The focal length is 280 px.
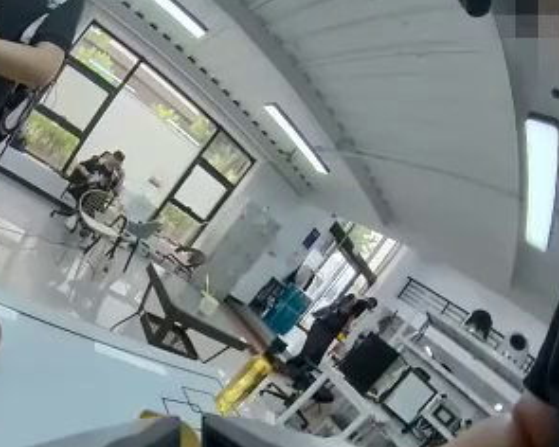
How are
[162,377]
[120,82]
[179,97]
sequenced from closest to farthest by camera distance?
[162,377] → [120,82] → [179,97]

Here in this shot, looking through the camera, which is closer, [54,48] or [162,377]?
[162,377]

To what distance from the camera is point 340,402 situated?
2704 millimetres

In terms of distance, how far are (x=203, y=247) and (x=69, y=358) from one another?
431.4 centimetres

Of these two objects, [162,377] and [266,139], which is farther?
[266,139]

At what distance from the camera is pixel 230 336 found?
4.873ft

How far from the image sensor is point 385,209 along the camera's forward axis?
13.977ft

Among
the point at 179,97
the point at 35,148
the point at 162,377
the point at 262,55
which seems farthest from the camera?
the point at 179,97

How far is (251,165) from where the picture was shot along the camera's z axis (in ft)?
15.589

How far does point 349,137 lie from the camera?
344.6 centimetres

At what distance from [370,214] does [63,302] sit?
417.3 centimetres

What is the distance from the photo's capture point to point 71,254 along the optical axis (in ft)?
7.505

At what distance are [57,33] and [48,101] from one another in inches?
142.73

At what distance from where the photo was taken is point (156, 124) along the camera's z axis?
12.549ft

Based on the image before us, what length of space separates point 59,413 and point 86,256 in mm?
2845

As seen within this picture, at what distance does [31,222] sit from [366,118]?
140.38 inches

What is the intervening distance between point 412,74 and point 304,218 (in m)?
3.327

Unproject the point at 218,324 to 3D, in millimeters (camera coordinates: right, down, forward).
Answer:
(-325, 572, 1524)

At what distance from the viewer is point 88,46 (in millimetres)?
3098

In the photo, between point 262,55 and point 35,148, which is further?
point 35,148

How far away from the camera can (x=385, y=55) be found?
214.2 centimetres

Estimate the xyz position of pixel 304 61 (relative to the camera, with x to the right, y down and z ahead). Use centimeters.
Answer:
(29.4, -154.9, 273.6)

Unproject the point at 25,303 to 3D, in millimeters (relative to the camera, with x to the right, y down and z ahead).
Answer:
(-423, 125, 343)
